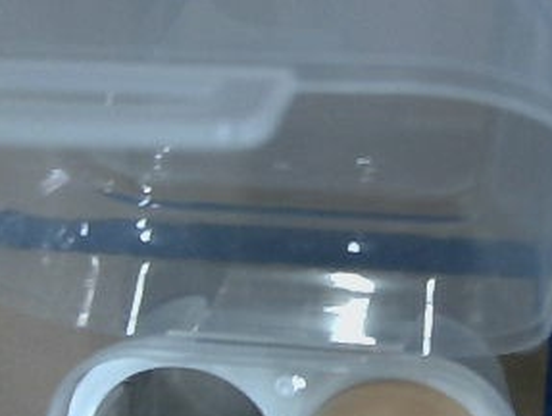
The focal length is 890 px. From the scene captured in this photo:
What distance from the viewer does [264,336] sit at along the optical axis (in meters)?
0.184

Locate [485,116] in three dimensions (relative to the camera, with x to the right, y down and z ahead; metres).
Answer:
(0.046, -0.020, 0.192)

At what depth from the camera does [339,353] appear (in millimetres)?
176

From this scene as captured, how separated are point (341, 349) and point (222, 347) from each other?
0.078 feet

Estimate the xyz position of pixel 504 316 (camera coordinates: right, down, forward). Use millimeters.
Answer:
(53, 25, 201)

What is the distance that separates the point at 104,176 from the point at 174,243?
2.2 cm

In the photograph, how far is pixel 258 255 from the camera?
0.209 m

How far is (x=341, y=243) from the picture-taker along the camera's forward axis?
20.5cm

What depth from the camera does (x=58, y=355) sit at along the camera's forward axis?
228 mm

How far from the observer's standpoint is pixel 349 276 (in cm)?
20.6

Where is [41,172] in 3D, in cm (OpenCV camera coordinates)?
(-5.4, -0.8, 21.8)

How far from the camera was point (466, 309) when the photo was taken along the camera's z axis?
201mm

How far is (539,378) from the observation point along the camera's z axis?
0.667 feet

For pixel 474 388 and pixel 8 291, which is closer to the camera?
pixel 474 388

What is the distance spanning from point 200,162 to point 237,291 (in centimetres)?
3.1

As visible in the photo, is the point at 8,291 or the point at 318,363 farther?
the point at 8,291

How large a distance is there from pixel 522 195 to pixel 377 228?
0.034 metres

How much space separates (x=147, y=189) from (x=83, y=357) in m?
0.046

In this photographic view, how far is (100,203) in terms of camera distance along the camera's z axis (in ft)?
0.708
